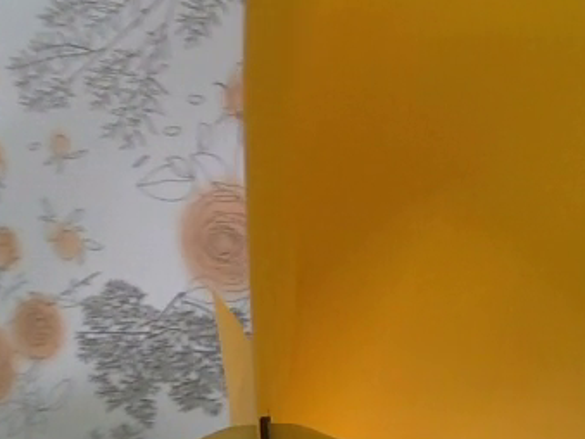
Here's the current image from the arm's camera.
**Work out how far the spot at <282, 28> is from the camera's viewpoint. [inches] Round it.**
Approximately 9 inches.

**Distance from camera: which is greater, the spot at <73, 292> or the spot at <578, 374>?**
The spot at <73, 292>.

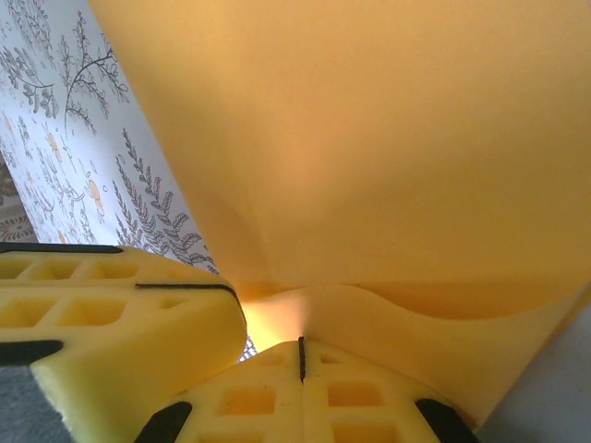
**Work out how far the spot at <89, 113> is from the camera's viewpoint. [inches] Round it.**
Approximately 6 inches.

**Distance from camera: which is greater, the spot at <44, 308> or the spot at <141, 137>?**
The spot at <141, 137>.

